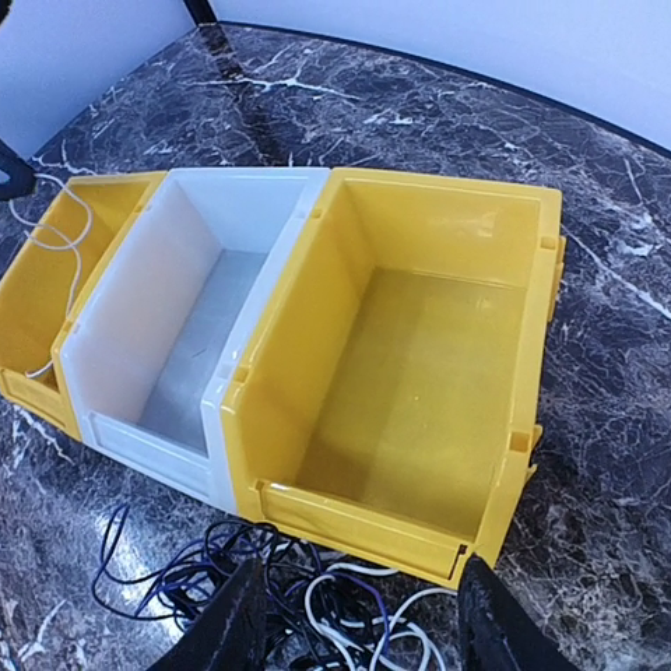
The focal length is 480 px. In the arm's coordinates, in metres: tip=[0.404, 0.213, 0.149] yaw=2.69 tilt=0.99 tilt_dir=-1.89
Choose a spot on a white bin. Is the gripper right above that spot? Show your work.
White bin: at (151, 352)
Spot straight below the gripper: (421, 585)
Offset right in the image ≈ -0.164 m
Offset up in the image ≈ 0.137 m
Image right, in the arm's axes = (cos(yaw), sin(yaw)) = (cos(2.69), sin(2.69)) = (-0.900, 0.436)
Image up, in the arm's axes = (-sin(yaw), cos(yaw)) = (-0.436, -0.900)
Move = offset right * image right + offset up * image up = -0.164 * (-0.900, 0.436) + 0.137 * (-0.436, -0.900) = (0.088, -0.195) m
Goal = tip + move = (0.404, 0.213) + (0.088, -0.195) = (0.492, 0.018) m
Distance to move = sqrt(0.088^2 + (-0.195)^2) = 0.214 m
Lined up (within 0.02 m)? 0.214 >= 0.02, so no
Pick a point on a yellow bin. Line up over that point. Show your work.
Yellow bin: at (380, 404)
Spot straight below the gripper: (421, 585)
Offset right in the image ≈ -0.017 m
Offset up in the image ≈ 0.097 m
Image right, in the arm's axes = (cos(yaw), sin(yaw)) = (cos(2.69), sin(2.69)) = (-0.900, 0.436)
Image up, in the arm's axes = (-sin(yaw), cos(yaw)) = (-0.436, -0.900)
Move = offset right * image right + offset up * image up = -0.017 * (-0.900, 0.436) + 0.097 * (-0.436, -0.900) = (-0.027, -0.095) m
Goal = tip + move = (0.404, 0.213) + (-0.027, -0.095) = (0.377, 0.118) m
Distance to move = sqrt((-0.027)^2 + (-0.095)^2) = 0.099 m
Already lined up (within 0.02 m)? 0.099 >= 0.02, so no
